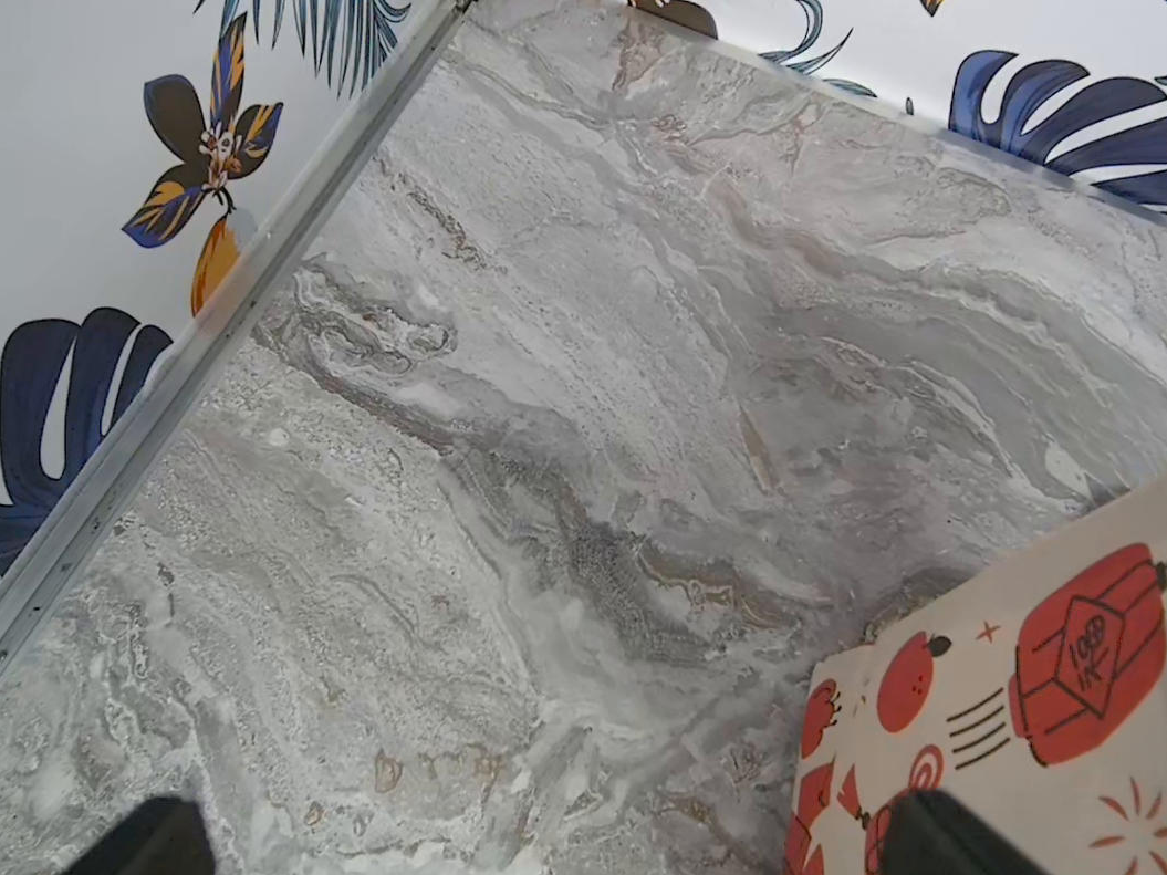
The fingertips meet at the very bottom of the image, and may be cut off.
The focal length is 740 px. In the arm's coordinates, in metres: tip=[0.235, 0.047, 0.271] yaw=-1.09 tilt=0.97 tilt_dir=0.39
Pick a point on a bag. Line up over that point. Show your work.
Bag: pixel (1135, 693)
Spot straight below the gripper: (479, 842)
Gap right in the picture ≈ 0.139 m
Gap up in the picture ≈ 0.027 m
Picture right, in the arm's axes = (cos(yaw), sin(yaw)) = (cos(-1.09), sin(-1.09)) = (0.462, -0.887)
Picture up, in the arm's axes = (-sin(yaw), cos(yaw)) = (0.887, 0.462)
Move = gap right * picture right + gap up * picture up = 0.139 * (0.462, -0.887) + 0.027 * (0.887, 0.462) = (0.088, -0.111) m
Target = tip + move = (0.235, 0.047) + (0.088, -0.111) = (0.323, -0.064) m
Length of the move = sqrt(0.088^2 + (-0.111)^2) = 0.142 m
Lined up before moving (within 0.02 m)? 0.142 >= 0.02, so no
